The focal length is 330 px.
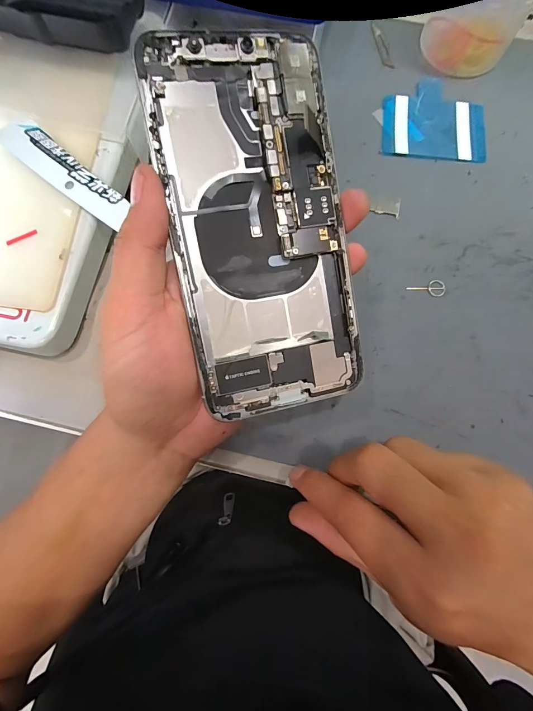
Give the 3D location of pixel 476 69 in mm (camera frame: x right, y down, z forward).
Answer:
(159, -217, 250)

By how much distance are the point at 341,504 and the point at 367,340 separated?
10.0cm

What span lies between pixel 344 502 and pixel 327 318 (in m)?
0.083

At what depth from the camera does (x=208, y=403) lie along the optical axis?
5.54 inches

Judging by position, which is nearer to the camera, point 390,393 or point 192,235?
point 192,235

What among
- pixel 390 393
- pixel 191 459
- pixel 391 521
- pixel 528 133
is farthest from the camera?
pixel 528 133

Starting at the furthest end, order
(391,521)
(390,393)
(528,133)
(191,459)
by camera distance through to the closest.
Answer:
(528,133) → (390,393) → (191,459) → (391,521)

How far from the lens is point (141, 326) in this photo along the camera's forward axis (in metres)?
0.122

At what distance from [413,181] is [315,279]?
0.140 meters

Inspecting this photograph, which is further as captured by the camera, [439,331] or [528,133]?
[528,133]

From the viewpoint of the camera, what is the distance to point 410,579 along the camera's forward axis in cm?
12.3

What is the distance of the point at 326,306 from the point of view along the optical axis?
0.154 m

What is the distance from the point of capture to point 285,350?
148mm

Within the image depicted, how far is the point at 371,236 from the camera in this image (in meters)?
0.221

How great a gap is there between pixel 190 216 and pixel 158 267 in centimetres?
2.7

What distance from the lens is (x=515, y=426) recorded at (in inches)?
7.64

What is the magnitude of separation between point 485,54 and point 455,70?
0.020 meters

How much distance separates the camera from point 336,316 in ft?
0.511

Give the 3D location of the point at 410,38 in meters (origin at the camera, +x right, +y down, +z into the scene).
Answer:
(0.113, -0.248, 0.258)

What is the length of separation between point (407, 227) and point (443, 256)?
31 millimetres

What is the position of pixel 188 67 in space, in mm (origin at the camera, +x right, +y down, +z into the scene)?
(-31, -116, 132)

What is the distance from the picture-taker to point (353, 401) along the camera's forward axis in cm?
19.7

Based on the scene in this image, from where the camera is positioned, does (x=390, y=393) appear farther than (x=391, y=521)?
Yes
